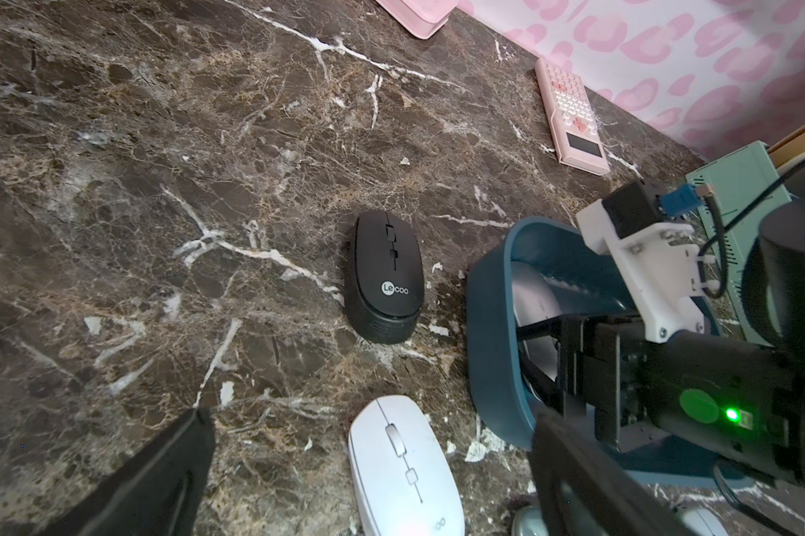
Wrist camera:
can u tell if the black mouse near <385, 267> is left or right of gripper
Format: JSON
Answer: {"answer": "right"}
How would you describe where the white mouse near <408, 497> is, relative to the fingers, on all three gripper axes? Measure in cm. Format: JSON Positive means right and up and forward.
Answer: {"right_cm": 2.2, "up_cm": -12.1, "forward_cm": 4.4}
How far forward is the black mouse near <385, 267>, measured from the fingertips along where the gripper points? Measure in cm. Format: JSON
Answer: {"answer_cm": 14.1}
